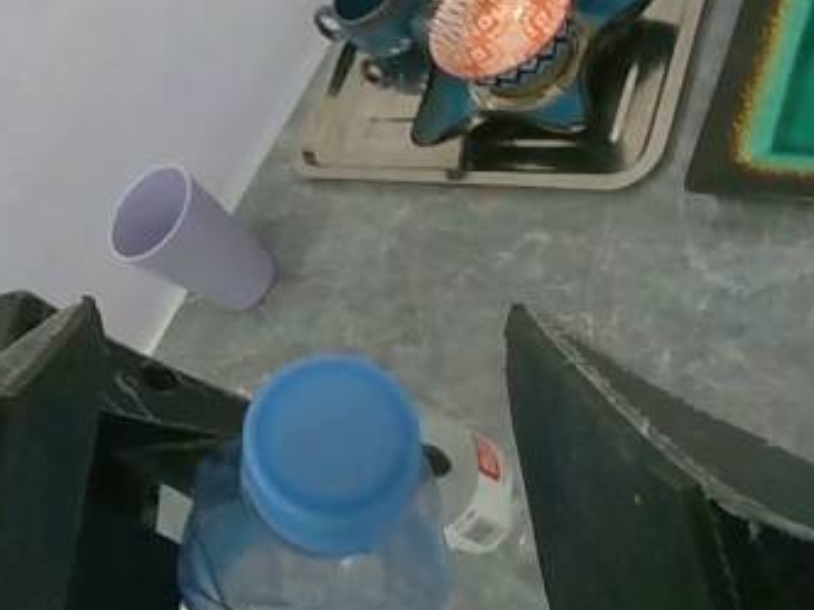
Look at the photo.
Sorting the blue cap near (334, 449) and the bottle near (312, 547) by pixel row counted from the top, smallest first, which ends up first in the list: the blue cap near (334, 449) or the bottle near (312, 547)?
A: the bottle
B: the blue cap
B
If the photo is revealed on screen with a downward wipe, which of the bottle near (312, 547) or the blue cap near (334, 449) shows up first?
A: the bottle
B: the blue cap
B
